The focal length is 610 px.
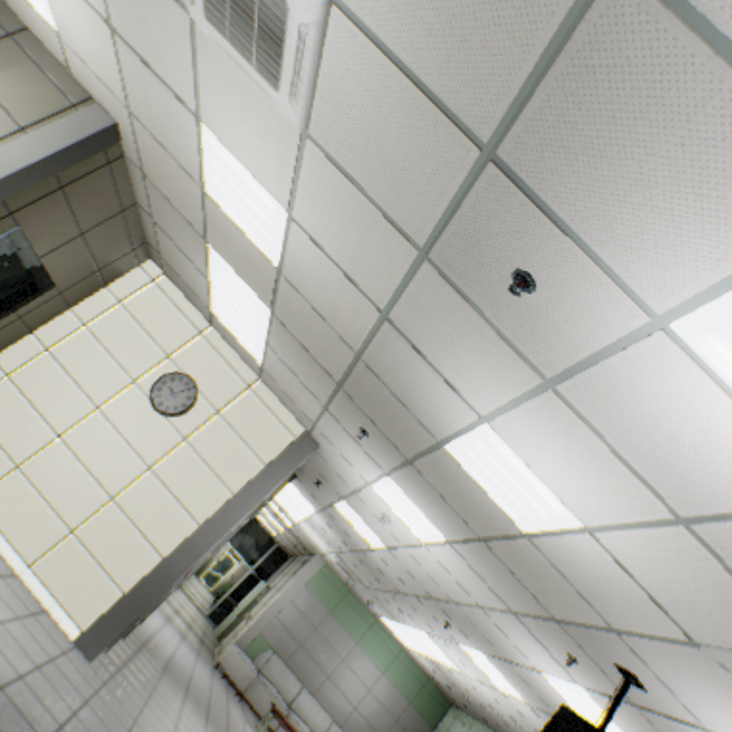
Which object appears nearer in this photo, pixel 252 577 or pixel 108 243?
pixel 108 243

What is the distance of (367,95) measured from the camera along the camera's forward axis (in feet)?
9.20

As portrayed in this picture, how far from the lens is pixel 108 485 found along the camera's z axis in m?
8.11

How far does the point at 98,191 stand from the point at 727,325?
6462 mm

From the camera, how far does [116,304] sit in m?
8.68

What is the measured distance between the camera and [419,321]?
4.00m

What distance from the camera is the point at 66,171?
242 inches

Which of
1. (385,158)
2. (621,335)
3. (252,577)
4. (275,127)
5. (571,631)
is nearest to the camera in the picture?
(621,335)

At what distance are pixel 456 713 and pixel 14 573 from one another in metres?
12.5

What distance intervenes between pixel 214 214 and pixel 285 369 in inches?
90.7

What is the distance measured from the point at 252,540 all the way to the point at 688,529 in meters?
23.0

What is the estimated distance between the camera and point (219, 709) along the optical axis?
40.9 ft

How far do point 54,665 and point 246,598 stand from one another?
1700 cm

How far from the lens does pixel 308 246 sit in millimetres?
4541

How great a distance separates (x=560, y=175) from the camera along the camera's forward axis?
2.25 metres

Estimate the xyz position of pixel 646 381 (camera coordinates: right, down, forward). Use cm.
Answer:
(128, 6, 270)

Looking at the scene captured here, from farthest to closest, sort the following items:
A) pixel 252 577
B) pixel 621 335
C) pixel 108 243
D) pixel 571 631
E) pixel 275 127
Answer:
pixel 252 577 → pixel 108 243 → pixel 571 631 → pixel 275 127 → pixel 621 335

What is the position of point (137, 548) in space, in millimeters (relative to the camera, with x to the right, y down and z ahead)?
(-2595, 2033, 8000)

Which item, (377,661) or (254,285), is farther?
(377,661)

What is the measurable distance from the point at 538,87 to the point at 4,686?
5580mm

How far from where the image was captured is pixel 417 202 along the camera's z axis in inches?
122

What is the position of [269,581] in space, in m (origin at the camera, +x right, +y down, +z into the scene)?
(-3.18, 7.32, 23.73)
